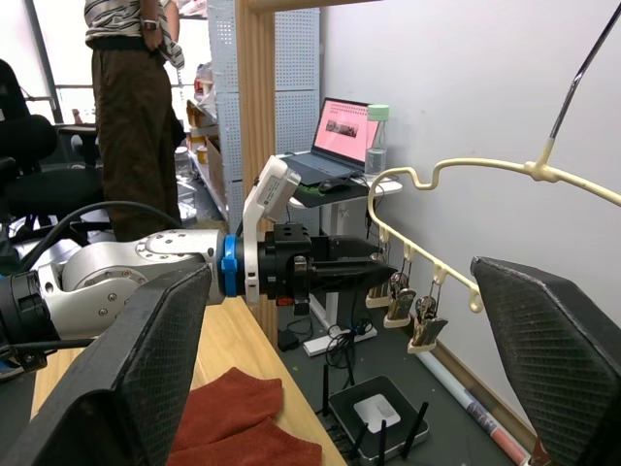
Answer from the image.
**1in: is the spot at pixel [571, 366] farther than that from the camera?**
yes

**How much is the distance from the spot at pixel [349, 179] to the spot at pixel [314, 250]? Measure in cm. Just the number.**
90.4

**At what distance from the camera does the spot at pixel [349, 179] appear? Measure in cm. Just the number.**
118.2

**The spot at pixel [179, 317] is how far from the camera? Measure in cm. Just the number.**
7.7

